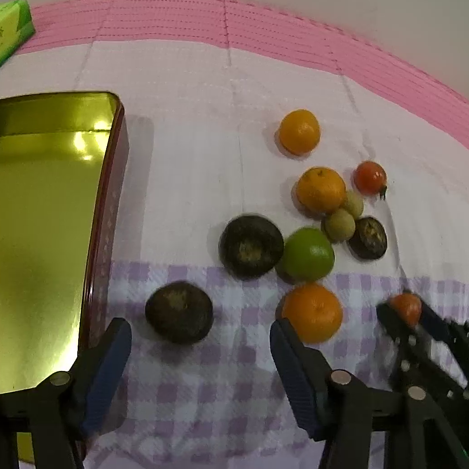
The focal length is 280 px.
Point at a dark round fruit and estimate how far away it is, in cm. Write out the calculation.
Position in the image: (180, 310)
Edges: (158, 289), (204, 336)
Span in pixels = √((204 − 158)² + (336 − 289)²) = 66 px
True span ≈ 3.9 cm
Depth = focal length × true span / span in pixels = 280 × 3.9 / 66 = 16.5 cm
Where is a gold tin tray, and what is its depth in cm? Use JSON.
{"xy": [1, 261], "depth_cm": 17.1}
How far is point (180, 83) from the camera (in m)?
0.230
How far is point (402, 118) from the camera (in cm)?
27.2
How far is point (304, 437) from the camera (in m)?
0.169
